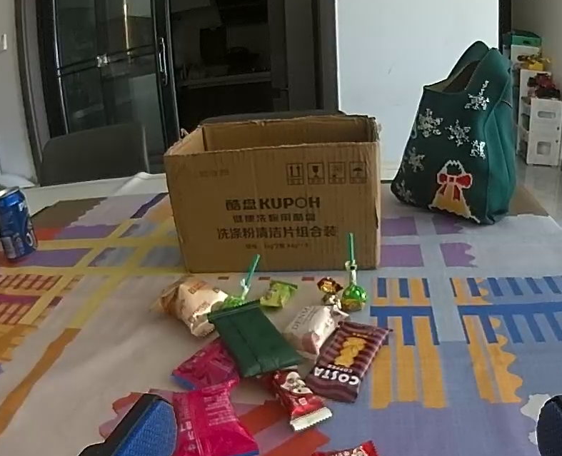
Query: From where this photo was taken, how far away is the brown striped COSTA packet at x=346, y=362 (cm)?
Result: Close to 33.3 centimeters.
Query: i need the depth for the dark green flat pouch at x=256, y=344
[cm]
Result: Roughly 34.5 centimeters.
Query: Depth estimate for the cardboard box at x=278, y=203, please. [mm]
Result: Approximately 461 millimeters.
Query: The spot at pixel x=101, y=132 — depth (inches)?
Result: Approximately 45.1 inches.
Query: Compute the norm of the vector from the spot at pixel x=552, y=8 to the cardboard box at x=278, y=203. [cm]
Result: Somewhere around 395.0 centimeters.
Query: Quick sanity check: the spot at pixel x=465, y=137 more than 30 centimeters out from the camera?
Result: yep
